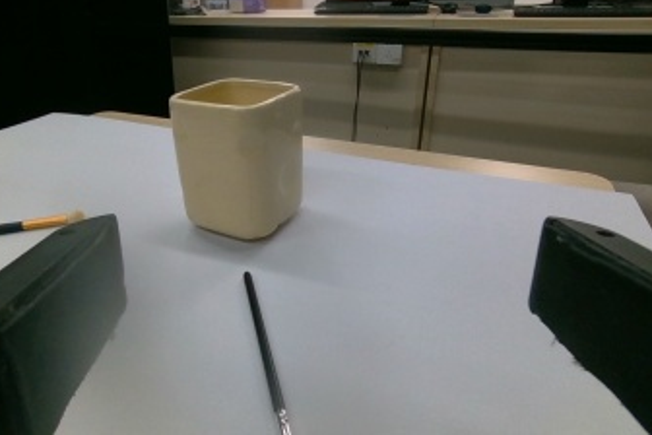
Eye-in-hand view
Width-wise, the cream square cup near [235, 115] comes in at 9.7 cm.
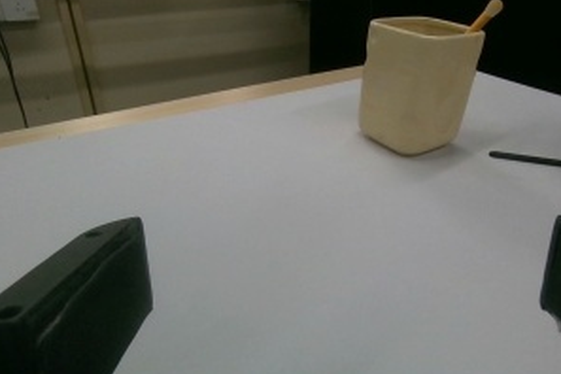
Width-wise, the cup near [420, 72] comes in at 9.8 cm.
